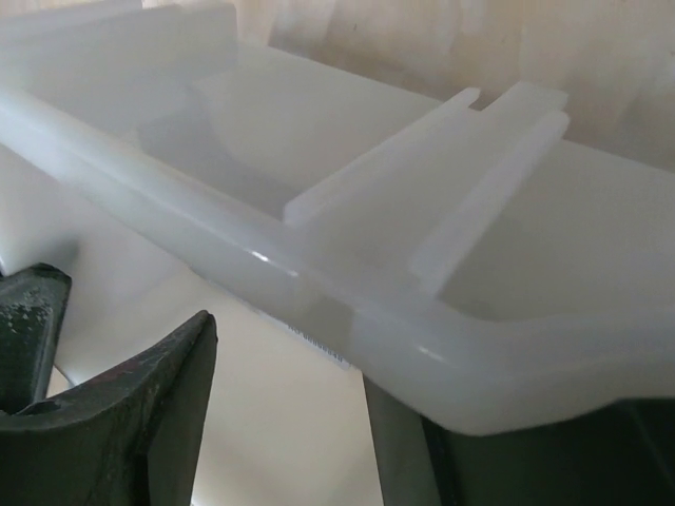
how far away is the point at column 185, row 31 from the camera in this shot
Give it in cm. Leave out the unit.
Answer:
11.1
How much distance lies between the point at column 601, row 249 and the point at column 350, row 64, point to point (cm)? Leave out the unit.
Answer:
10.0
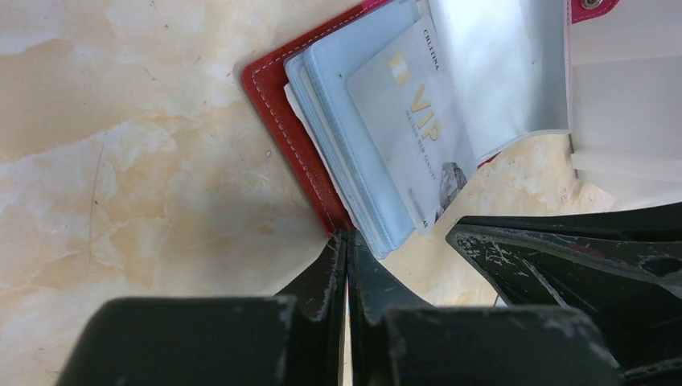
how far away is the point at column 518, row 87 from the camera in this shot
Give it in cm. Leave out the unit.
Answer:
17.4
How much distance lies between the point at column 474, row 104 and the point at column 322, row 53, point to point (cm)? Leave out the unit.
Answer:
9.2
